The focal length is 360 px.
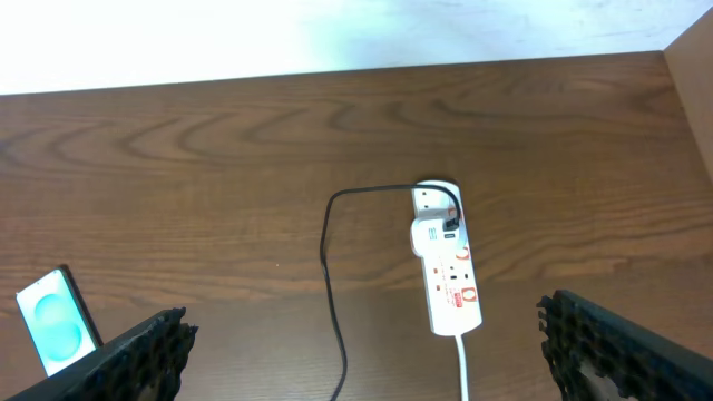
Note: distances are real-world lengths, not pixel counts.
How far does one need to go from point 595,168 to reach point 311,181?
0.429 metres

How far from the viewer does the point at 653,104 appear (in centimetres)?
57.1

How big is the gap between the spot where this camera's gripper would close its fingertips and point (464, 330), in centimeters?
41.3

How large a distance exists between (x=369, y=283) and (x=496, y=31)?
41.5 centimetres

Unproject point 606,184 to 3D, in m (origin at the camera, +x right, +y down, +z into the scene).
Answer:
(0.378, -0.022, 0.535)

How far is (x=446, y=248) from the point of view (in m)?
0.455

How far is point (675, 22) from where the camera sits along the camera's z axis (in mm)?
543

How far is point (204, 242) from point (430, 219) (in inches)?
12.64

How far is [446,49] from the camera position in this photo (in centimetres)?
56.9

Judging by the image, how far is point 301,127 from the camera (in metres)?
0.570

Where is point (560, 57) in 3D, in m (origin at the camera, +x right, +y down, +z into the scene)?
(0.346, -0.236, 0.598)

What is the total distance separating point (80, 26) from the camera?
47.0 cm

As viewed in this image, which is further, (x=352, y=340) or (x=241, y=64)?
(x=241, y=64)

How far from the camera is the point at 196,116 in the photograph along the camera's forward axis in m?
0.578

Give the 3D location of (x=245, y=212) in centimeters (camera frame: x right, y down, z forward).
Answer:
(-15.8, 2.0, 53.3)

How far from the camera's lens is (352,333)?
48.3 cm

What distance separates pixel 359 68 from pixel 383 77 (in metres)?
0.044

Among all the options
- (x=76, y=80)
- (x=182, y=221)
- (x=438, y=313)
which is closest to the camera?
(x=438, y=313)

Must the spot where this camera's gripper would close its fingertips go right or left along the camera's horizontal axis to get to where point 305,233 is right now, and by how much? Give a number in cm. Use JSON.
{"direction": "left", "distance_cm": 6.8}

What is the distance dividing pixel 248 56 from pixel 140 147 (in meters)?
0.222

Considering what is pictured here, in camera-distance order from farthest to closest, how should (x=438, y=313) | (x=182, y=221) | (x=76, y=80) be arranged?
(x=76, y=80) > (x=182, y=221) > (x=438, y=313)

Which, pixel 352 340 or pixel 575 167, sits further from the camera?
pixel 575 167

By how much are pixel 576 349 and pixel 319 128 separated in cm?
52.4

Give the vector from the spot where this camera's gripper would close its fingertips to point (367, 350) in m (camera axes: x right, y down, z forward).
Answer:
(0.019, 0.165, 0.382)

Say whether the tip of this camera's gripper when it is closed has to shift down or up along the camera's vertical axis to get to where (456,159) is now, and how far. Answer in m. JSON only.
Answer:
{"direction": "up", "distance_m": 0.094}

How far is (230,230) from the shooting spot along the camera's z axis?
1.723ft

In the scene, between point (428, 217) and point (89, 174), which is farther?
point (89, 174)
